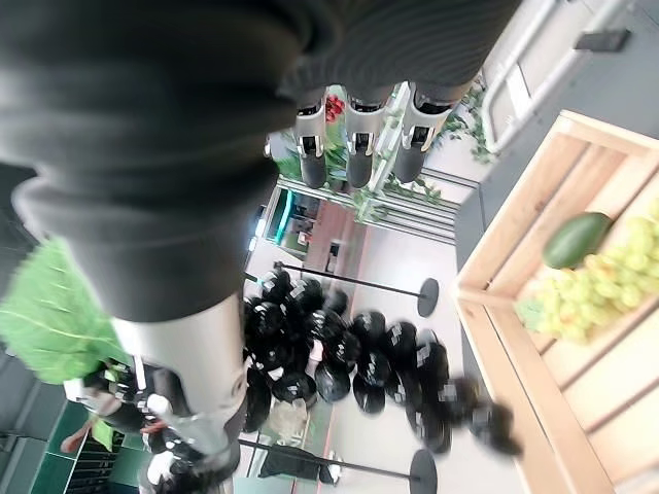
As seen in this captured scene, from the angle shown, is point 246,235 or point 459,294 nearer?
point 246,235

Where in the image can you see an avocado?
[578,238]

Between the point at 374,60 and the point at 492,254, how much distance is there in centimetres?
56.4

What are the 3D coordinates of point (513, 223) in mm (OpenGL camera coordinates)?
(316, 62, -515)

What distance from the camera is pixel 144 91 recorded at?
0.05 m

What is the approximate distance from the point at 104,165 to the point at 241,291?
4.9cm

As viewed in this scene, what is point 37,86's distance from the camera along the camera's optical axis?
0.150 ft

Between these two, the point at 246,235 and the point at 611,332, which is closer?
the point at 246,235

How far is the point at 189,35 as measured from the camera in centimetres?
4.5

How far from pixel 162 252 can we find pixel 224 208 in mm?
17

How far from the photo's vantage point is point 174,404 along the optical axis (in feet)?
0.35

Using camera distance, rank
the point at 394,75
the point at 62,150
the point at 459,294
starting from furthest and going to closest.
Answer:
1. the point at 459,294
2. the point at 394,75
3. the point at 62,150

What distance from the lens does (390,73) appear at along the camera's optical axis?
7.3 cm

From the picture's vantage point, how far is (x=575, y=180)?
1.524 feet

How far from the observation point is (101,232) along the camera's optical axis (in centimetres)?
6.3

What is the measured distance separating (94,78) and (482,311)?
2.026ft

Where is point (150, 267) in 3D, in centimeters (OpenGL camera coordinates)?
(-3.6, -0.1, -7.1)

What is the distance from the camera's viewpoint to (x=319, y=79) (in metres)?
0.07
